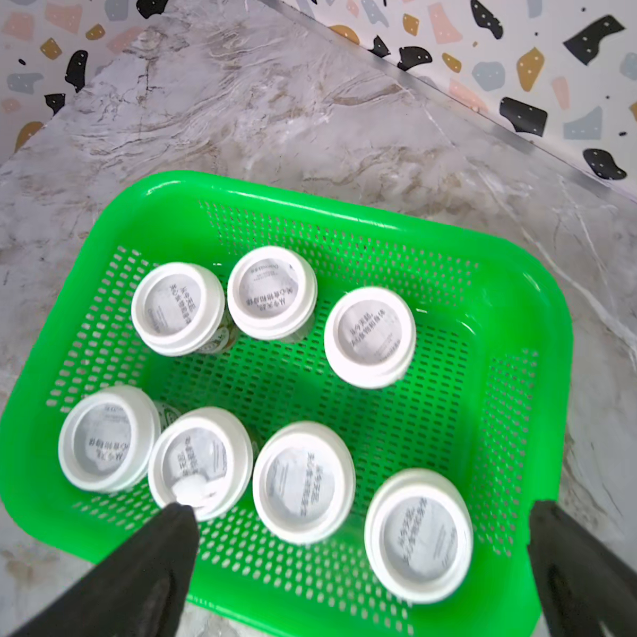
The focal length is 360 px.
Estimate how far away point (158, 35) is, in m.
0.478
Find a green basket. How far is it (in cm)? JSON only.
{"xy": [471, 419], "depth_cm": 31.7}
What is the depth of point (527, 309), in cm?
26.6
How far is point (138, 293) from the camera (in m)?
0.285
